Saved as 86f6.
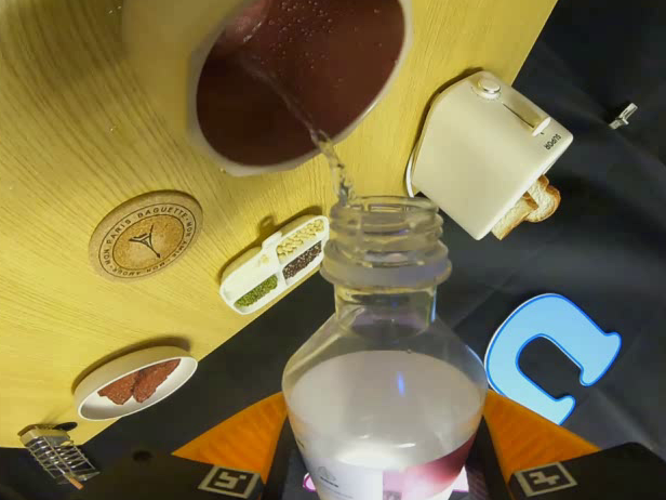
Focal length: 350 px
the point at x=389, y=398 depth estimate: 8.6 centimetres
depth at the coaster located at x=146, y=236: 22.8 centimetres
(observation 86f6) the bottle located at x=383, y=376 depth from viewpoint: 8.9 centimetres
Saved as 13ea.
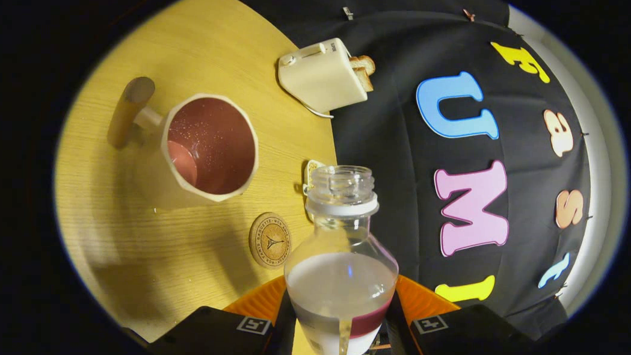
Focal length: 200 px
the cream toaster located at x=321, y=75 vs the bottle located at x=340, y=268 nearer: The bottle
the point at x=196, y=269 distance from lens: 15.7 centimetres
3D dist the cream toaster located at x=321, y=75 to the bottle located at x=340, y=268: 38.1 centimetres
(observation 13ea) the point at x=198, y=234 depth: 17.8 centimetres
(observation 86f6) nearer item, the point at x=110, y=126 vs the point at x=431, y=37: The point at x=110, y=126
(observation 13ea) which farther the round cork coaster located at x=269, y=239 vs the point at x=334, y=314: The round cork coaster located at x=269, y=239
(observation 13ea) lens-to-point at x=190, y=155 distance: 18.1 centimetres
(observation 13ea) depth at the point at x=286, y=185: 34.8 centimetres
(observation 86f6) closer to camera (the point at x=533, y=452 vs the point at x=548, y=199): The point at x=533, y=452
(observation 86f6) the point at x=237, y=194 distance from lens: 27.7 centimetres
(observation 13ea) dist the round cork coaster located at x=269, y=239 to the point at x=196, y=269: 12.4 centimetres
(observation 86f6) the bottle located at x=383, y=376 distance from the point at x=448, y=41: 36.1 centimetres
